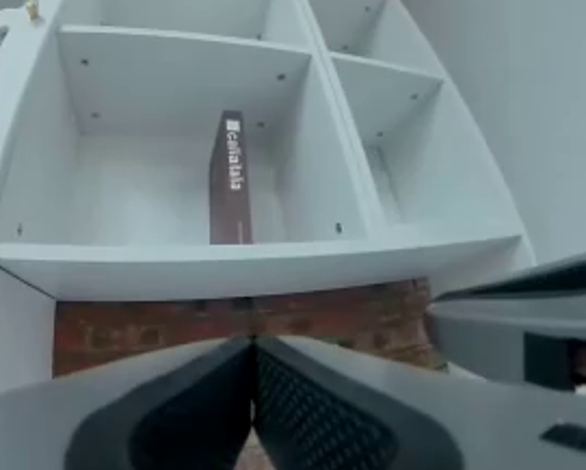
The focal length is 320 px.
Q: how much farther is point column 152, row 89 compared to point column 297, row 460
A: approx. 35.8 cm
Q: Does point column 154, row 367 lie farther from the camera than point column 243, row 291? Return a boolean.
A: false
Q: Is point column 370, row 14 nearer to the point the photo was taken from than point column 504, row 247? Return a boolean.
A: false
Q: Measure how far point column 392, row 397 and point column 152, row 89 are from each other.
A: approx. 52.4 cm
